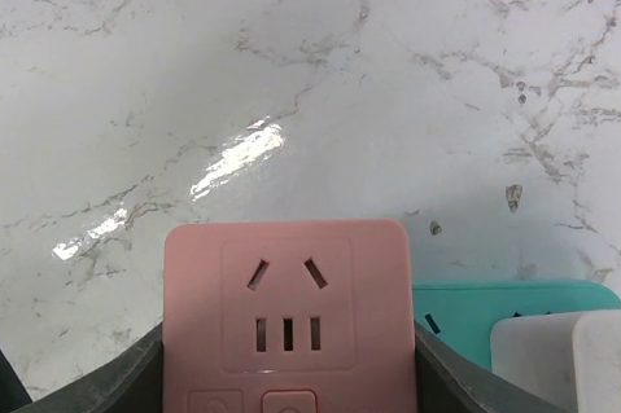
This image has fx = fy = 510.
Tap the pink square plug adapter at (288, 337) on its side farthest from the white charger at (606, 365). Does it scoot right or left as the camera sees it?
right

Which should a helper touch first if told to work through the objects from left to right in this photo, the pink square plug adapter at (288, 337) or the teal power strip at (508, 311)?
the pink square plug adapter

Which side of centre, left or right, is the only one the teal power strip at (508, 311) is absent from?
left

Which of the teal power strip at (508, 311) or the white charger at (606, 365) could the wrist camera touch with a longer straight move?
the teal power strip

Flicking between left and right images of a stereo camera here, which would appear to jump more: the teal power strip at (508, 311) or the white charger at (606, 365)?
the white charger

